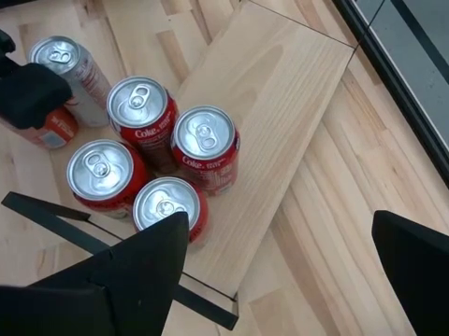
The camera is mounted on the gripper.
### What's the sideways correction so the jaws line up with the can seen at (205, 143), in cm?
5.7 centimetres left

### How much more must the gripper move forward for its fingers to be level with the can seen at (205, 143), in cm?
17.0 centimetres

